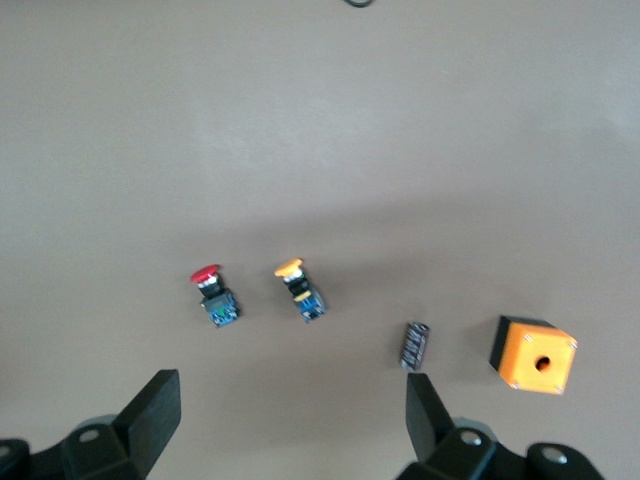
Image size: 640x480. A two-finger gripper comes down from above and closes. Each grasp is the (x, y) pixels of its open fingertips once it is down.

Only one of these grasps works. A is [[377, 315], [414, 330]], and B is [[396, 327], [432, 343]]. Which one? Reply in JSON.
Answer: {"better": "B", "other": "finger_hits_object"}

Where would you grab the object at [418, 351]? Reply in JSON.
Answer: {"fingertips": [[397, 338], [428, 344]]}

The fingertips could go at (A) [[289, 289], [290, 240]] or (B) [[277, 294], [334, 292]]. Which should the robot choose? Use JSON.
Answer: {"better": "B", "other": "finger_hits_object"}

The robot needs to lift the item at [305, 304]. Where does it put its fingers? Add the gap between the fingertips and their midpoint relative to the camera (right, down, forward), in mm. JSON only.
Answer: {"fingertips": [[286, 297], [317, 278]], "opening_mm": 50, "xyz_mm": [-28, 63, 528]}

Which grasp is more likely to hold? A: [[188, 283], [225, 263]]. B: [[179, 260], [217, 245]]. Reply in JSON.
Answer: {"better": "A", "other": "misses"}

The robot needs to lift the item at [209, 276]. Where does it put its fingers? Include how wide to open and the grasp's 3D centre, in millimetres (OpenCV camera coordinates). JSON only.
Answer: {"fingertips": [[198, 302], [236, 285]], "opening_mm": 58, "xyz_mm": [-143, 72, 528]}

